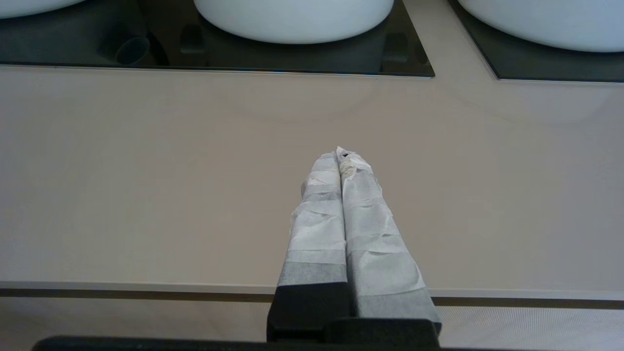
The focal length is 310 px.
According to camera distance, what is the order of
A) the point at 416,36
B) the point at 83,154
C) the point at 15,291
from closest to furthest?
the point at 15,291 → the point at 83,154 → the point at 416,36

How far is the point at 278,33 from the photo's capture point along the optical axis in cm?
39.9

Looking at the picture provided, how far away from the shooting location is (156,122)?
1.075 feet

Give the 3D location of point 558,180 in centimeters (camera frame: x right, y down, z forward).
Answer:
(22.9, 0.3, 29.1)

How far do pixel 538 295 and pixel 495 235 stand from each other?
5.0 centimetres

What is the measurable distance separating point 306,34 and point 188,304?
335 millimetres

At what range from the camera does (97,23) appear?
1.483 ft

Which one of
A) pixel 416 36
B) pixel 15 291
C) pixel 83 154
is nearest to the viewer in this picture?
pixel 15 291

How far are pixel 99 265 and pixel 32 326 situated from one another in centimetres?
7.6

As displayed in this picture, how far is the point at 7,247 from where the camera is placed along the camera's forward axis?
239 millimetres

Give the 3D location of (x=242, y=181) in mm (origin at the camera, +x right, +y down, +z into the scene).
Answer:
(-65, 4, 283)

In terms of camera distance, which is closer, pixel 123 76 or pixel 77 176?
pixel 77 176

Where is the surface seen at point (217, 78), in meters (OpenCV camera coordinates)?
(-0.116, -0.118, 0.376)

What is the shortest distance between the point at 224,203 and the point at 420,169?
7.14 inches

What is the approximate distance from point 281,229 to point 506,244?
0.18 metres

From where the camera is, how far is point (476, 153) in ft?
1.01

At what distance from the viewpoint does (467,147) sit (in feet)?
1.03

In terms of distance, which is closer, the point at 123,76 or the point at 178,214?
the point at 178,214

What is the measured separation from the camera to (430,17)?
0.48 m

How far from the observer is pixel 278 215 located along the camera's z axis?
0.26 metres

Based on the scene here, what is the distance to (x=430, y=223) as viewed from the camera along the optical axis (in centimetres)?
25.9

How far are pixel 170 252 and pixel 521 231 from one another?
0.28m
